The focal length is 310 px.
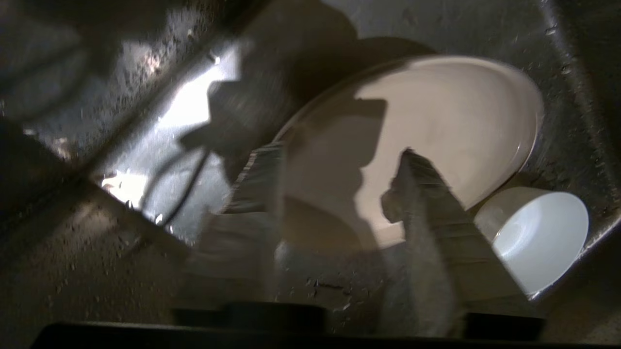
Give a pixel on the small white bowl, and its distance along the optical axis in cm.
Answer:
[539,237], 34.3 cm

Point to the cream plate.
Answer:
(436, 126)

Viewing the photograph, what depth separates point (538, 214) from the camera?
0.34 m

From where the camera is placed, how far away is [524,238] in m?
0.35
